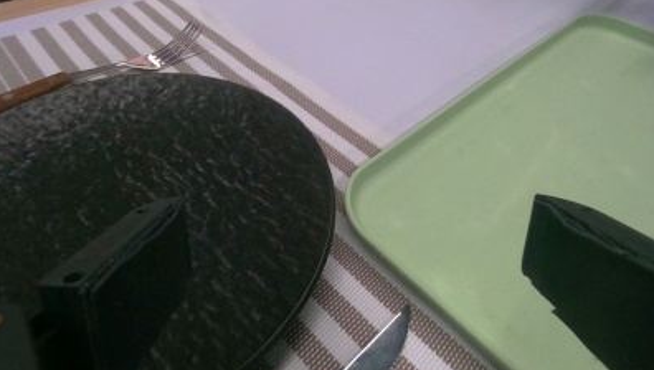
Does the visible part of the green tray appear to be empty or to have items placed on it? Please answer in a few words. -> It appears empty.
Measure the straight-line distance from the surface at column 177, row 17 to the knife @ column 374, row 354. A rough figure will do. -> That's roughly 34 centimeters.
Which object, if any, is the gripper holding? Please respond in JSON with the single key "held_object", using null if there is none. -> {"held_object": null}
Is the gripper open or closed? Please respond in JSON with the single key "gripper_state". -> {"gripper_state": "open"}
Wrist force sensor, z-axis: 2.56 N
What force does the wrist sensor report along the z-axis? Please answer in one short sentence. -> The wrist sensor reports a z-axis force of 2.56 N.
